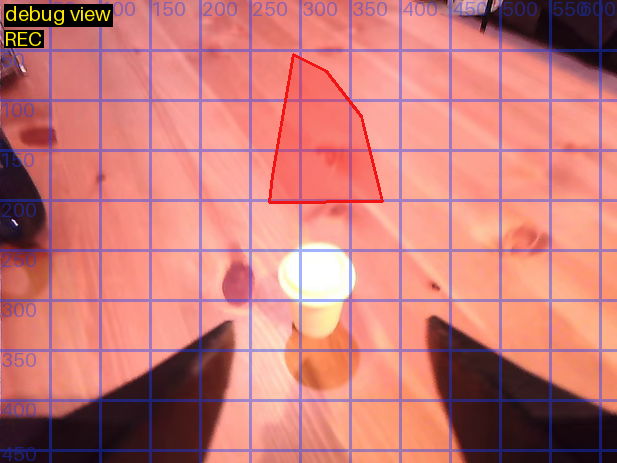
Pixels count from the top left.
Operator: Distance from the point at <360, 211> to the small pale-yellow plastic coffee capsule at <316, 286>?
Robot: approx 11.8 centimetres
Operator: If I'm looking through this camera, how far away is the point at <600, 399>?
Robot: About 20.8 centimetres.
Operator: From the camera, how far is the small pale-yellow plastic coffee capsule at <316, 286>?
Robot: Estimated at 20.0 centimetres.
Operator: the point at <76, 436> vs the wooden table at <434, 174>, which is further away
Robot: The farther one is the wooden table at <434, 174>.
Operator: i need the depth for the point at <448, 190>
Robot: About 32.5 centimetres.
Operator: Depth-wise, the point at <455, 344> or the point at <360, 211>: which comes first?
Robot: The point at <455, 344> is in front.
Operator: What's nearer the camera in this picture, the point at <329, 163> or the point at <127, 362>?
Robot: Looks like the point at <127, 362>.
